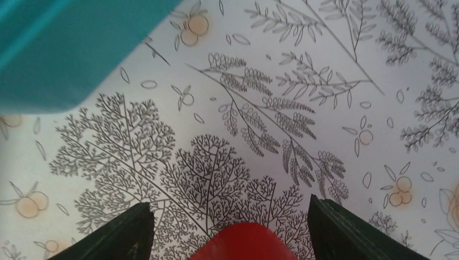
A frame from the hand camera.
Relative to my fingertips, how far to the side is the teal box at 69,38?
51 mm left
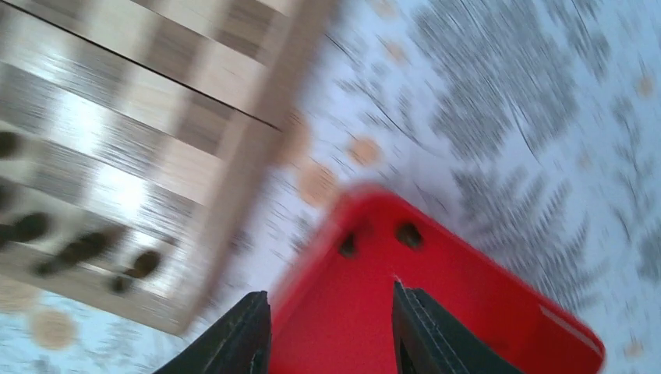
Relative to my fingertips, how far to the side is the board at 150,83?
105 mm left
